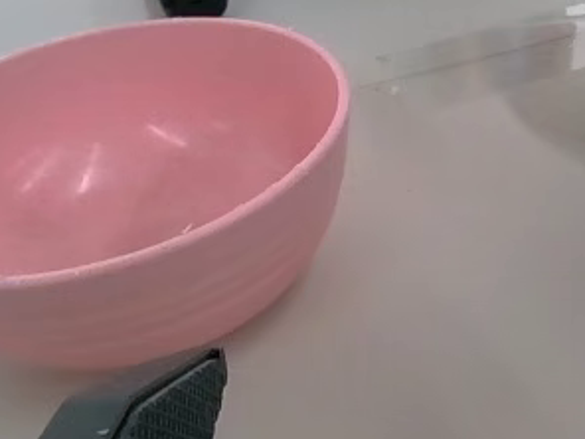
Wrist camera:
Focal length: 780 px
**Question:** At what distance from the camera does the spot at pixel 60,182 appear, in centimeters? Tell me briefly.
**Answer:** Somewhere near 28.6 cm.

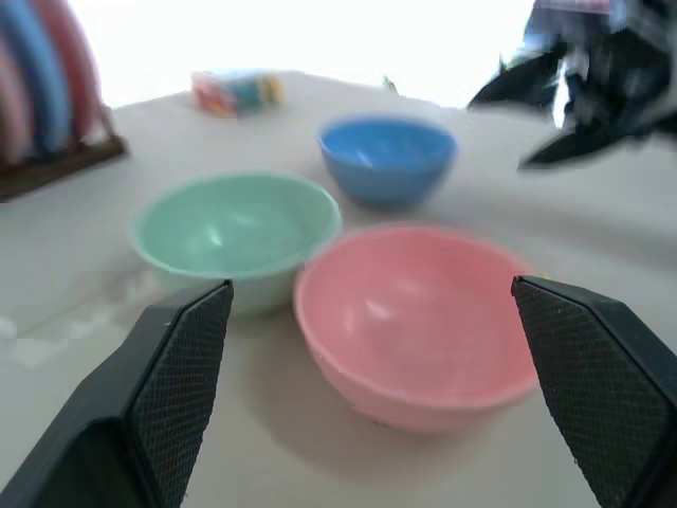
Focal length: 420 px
**Question:** At what distance from the camera does the spot at pixel 193,298 appear, in centimeters? Tell me briefly.
**Answer:** Somewhere near 8.2 cm.

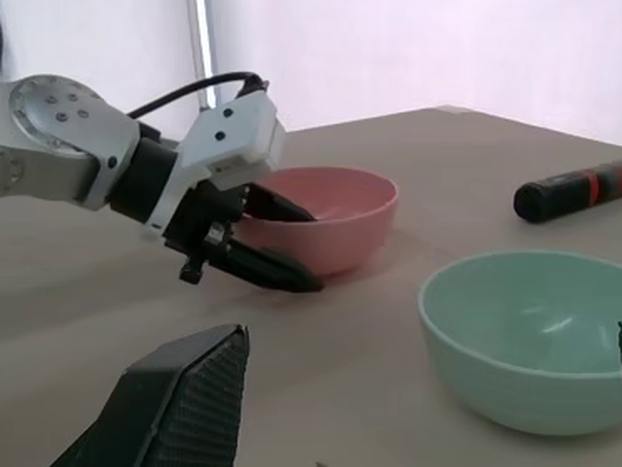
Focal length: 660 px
**Question:** At what distance from the camera does the spot at pixel 87,457 appear, in centimeters? Tell me briefly.
**Answer:** Somewhere near 6.7 cm.

